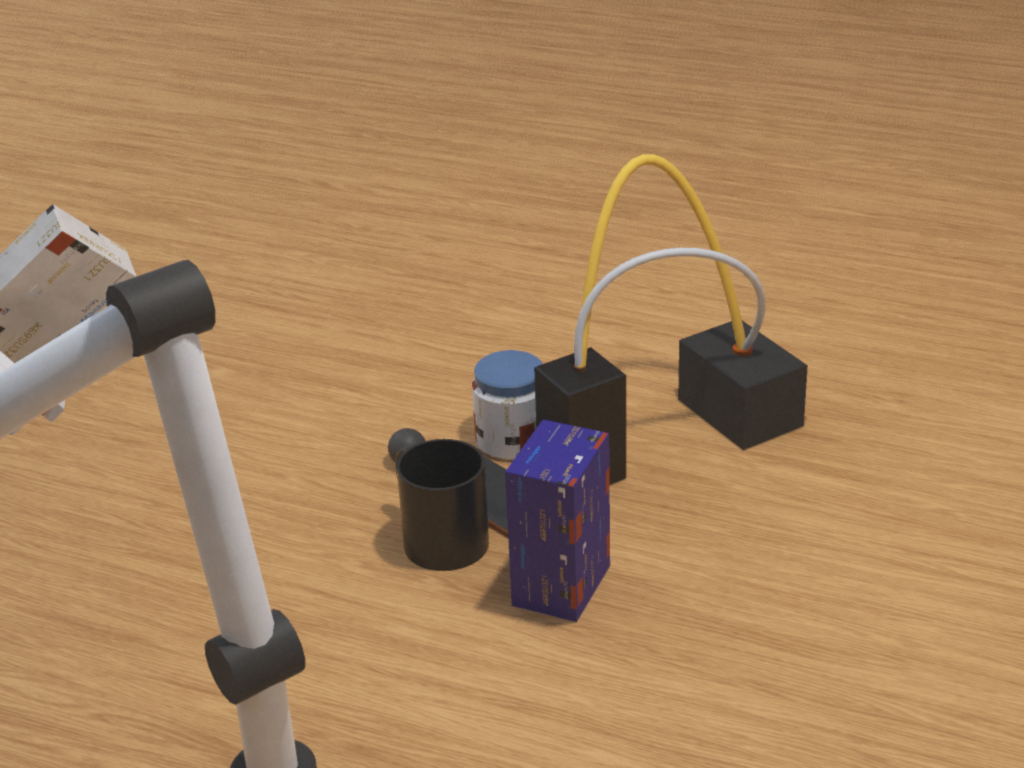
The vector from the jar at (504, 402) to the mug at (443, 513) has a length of 0.19 m.
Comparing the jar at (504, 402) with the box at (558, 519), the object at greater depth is the jar.
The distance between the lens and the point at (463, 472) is 1.75 m.
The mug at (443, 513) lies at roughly 1.68 m from the camera.
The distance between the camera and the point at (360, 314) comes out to 2.15 m.
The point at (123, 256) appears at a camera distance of 1.60 m.
